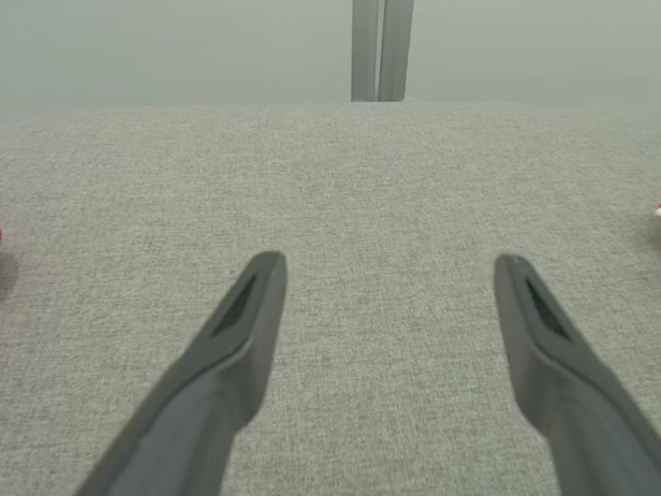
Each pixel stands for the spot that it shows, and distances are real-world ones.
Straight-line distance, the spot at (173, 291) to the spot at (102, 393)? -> I get 5.2 cm.
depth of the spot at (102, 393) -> 19.1 cm from the camera.
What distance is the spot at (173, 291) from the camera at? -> Somewhere near 22.9 cm.
